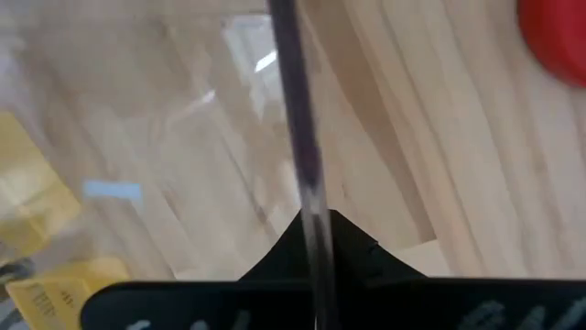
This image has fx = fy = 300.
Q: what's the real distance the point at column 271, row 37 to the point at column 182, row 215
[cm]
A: 19.4
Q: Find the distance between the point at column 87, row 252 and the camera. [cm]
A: 35.3
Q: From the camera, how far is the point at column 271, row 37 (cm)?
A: 23.2
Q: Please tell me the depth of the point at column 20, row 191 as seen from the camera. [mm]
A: 347
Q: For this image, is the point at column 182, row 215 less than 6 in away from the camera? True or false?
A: false
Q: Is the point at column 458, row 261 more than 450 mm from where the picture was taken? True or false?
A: false
